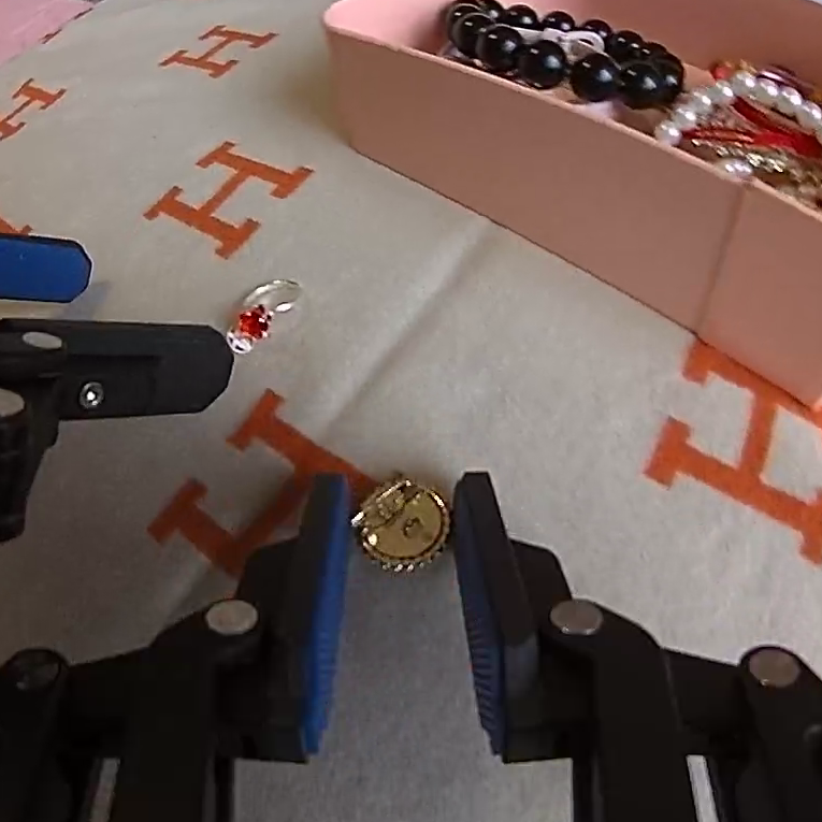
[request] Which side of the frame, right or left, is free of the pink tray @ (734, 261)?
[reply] left
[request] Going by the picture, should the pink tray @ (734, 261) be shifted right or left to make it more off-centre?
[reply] right
